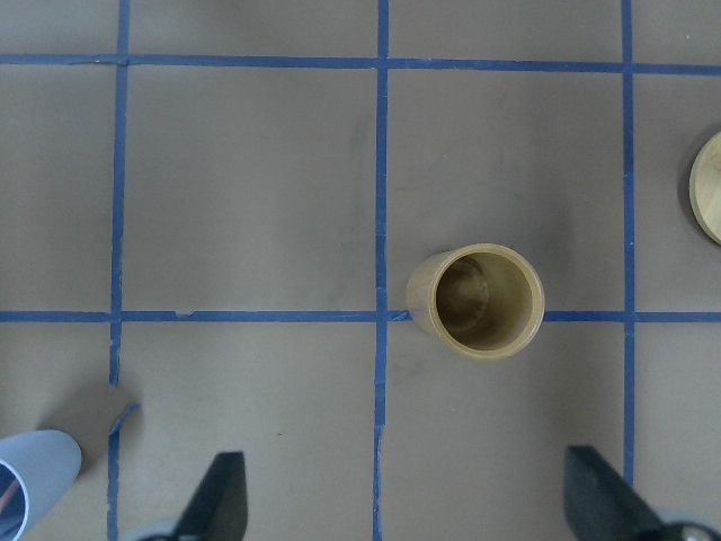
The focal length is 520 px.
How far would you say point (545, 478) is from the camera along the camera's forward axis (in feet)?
1.626

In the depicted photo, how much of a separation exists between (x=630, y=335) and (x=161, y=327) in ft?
1.459

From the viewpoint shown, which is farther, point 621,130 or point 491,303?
point 621,130

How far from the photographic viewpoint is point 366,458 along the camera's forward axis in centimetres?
48.9

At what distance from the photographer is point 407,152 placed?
49.5cm

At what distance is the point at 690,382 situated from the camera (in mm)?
502

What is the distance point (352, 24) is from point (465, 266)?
0.254 meters

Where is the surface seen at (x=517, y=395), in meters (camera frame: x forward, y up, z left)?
(0.496, -0.122, -0.143)

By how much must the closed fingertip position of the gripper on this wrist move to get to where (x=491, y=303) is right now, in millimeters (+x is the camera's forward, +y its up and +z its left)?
(310, 27, -102)

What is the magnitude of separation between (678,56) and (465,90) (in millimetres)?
213

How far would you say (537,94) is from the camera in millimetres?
500

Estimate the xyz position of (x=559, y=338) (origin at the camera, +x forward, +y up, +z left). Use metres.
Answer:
(0.498, -0.068, -0.184)

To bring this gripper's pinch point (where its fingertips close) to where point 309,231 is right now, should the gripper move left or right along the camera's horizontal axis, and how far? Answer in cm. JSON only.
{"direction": "left", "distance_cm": 6.5}

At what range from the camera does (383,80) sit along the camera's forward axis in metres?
0.495

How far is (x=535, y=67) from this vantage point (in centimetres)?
50.0

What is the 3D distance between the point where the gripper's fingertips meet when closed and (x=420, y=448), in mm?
352

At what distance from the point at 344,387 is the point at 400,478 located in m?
0.101

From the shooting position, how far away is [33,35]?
0.482 m

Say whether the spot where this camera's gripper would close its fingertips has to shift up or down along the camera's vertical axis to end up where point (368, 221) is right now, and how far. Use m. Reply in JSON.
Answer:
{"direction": "up", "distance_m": 0.103}

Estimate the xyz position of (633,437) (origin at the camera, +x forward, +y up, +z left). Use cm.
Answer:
(49.9, -16.4, -25.7)

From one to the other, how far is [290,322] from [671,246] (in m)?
0.375

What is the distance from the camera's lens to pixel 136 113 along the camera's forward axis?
1.592ft

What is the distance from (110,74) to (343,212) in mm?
251
